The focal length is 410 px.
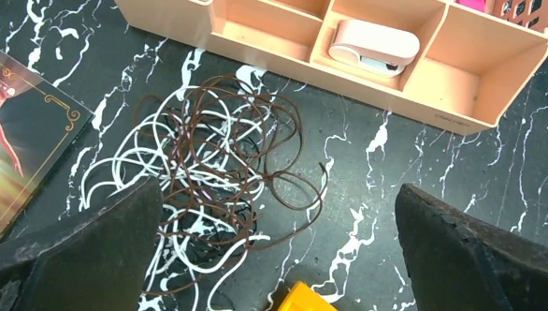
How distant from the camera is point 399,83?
335 millimetres

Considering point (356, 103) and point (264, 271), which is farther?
point (356, 103)

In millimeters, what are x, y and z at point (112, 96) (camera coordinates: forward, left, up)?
(343, 137, 50)

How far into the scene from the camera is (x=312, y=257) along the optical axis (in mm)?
341

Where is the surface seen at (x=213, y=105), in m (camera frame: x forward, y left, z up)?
(0.350, 0.052, 0.043)

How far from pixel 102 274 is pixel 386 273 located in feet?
0.942

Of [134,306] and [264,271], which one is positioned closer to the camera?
[134,306]

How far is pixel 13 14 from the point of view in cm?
34.5

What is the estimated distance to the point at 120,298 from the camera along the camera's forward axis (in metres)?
0.115

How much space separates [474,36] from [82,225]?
0.317m

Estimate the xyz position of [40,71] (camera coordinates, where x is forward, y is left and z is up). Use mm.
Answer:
(341, 197, 71)

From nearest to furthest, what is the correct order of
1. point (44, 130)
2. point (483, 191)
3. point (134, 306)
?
point (134, 306) < point (44, 130) < point (483, 191)

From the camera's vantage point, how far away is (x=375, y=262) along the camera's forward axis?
0.345 metres

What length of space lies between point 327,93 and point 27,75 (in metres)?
0.251

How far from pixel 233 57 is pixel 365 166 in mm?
149

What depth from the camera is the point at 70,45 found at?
34.5 centimetres

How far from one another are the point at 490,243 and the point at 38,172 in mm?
331

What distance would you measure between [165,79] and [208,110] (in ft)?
0.150

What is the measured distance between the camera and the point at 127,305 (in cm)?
12.0

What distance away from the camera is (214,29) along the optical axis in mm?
316

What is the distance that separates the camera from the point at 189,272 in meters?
0.331

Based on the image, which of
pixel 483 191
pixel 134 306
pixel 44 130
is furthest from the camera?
pixel 483 191
